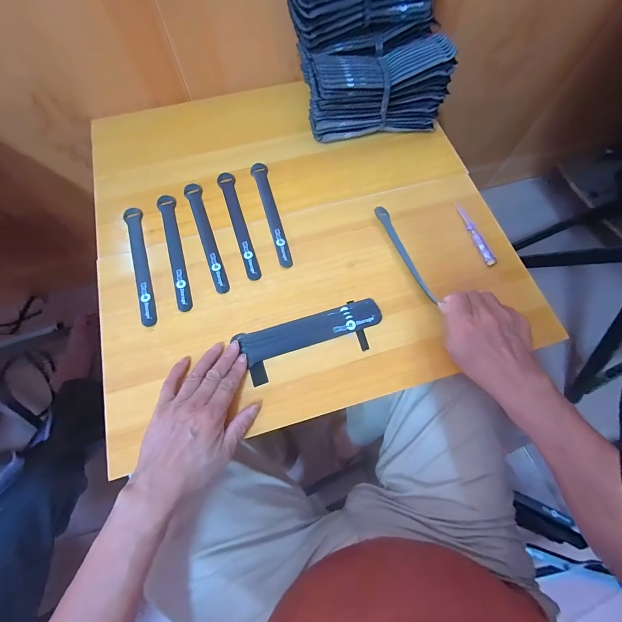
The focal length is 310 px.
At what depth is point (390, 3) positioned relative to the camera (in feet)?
1.465

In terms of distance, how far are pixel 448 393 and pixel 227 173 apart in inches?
18.98

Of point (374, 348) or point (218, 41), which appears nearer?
point (374, 348)

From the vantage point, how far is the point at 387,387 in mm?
397

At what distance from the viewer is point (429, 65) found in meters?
0.450

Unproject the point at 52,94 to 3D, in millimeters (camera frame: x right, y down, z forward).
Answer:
(-445, -373, 532)

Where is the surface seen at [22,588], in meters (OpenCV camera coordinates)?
(-0.420, 0.404, 0.449)

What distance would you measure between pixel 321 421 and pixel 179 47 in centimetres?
80.6

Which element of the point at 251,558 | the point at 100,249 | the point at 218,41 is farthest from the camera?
the point at 218,41

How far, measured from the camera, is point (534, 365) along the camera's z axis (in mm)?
335

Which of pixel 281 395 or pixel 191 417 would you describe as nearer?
pixel 191 417

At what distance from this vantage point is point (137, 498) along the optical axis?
0.298 meters

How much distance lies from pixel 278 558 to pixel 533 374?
37.0cm

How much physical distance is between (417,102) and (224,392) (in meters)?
0.522

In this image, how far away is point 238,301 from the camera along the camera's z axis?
433 millimetres

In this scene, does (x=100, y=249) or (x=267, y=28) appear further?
(x=267, y=28)

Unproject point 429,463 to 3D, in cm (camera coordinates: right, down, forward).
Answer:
(16.3, 21.0, 42.5)

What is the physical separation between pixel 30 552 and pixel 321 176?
750 millimetres

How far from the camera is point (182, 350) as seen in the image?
40.6 cm

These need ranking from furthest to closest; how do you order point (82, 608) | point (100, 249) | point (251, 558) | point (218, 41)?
point (218, 41) → point (100, 249) → point (251, 558) → point (82, 608)

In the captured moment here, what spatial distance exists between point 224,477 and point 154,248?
340 mm

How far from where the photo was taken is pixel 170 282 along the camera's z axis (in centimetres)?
43.8

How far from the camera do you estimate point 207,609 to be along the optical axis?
1.120 ft
